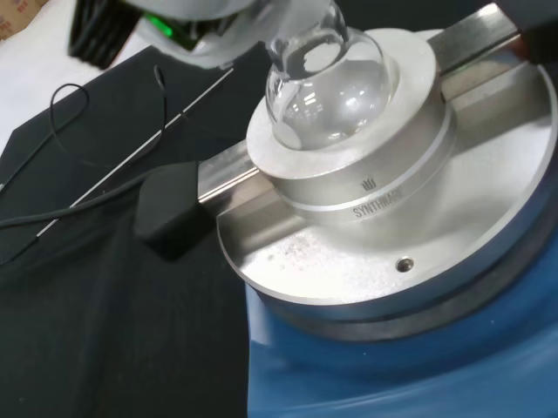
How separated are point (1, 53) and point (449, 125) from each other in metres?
4.278

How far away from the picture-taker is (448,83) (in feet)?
0.611

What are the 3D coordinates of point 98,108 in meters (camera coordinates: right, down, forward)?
(-0.218, -0.121, 0.638)

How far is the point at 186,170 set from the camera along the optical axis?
0.226m

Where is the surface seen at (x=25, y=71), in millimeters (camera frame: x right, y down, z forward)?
(-1544, -836, 3248)

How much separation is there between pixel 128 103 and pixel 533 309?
52.1cm

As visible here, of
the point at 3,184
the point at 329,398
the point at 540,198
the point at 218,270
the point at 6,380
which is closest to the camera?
the point at 540,198

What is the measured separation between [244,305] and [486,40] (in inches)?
8.12

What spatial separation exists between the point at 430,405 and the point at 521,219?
6.6 centimetres

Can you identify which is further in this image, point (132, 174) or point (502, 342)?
point (132, 174)

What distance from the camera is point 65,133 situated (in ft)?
2.097

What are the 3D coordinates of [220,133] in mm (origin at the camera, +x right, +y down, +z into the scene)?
(-54, -67, 465)

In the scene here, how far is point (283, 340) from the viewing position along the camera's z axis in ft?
0.720

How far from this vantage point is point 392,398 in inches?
7.10

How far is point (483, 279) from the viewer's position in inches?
7.07

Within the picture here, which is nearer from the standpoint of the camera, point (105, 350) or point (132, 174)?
point (105, 350)

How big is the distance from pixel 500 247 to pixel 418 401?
0.057 metres

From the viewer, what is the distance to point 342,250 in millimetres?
189

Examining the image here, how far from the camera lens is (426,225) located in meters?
0.177

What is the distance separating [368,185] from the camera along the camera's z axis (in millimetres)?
181

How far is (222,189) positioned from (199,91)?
1.143 feet

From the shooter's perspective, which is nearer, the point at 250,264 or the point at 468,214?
the point at 468,214

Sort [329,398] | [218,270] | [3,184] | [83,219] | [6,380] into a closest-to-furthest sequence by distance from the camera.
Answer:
[329,398], [218,270], [6,380], [83,219], [3,184]
